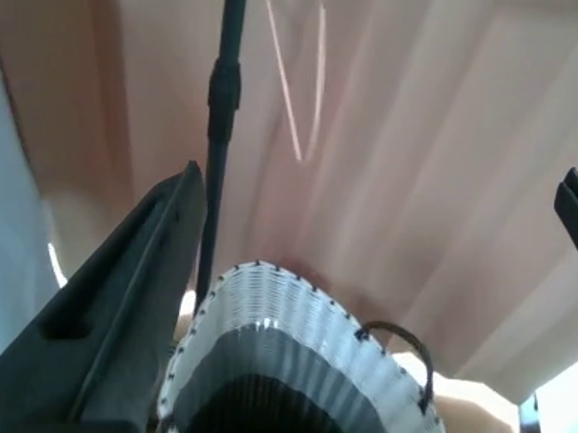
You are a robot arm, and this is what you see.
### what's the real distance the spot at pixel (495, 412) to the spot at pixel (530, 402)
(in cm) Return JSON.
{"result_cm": 11.0}

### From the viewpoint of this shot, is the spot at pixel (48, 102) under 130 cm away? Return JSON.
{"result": true}

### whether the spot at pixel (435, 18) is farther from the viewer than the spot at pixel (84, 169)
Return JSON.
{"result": false}

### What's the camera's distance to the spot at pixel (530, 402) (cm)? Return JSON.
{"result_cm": 121.2}

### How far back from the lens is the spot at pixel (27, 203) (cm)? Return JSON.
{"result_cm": 52.5}

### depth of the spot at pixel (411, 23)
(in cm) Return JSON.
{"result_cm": 61.8}

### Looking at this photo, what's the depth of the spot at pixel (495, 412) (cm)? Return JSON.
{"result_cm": 119.2}

